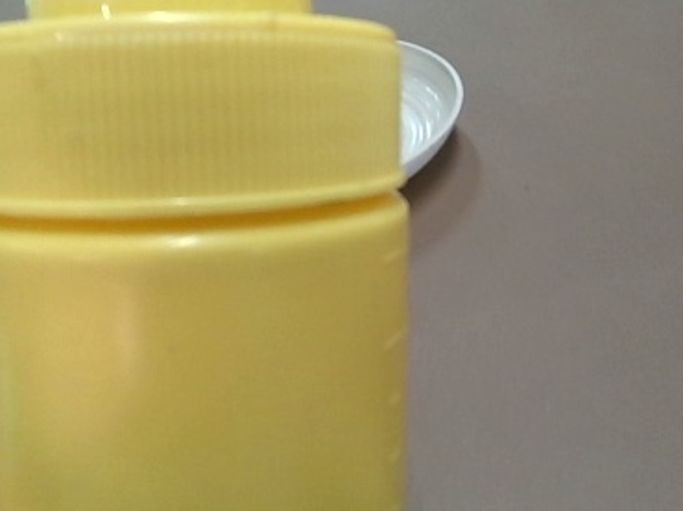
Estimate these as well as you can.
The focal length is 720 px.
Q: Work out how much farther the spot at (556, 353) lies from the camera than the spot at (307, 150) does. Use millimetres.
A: 168
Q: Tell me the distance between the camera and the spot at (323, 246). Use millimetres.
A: 86
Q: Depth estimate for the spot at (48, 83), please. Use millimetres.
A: 78
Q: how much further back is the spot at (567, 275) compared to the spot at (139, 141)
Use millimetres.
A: 205
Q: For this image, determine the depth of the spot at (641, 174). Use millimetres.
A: 333
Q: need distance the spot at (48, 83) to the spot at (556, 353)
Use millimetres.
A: 212
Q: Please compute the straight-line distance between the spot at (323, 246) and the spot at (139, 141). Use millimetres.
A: 25
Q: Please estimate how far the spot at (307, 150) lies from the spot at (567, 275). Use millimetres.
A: 219
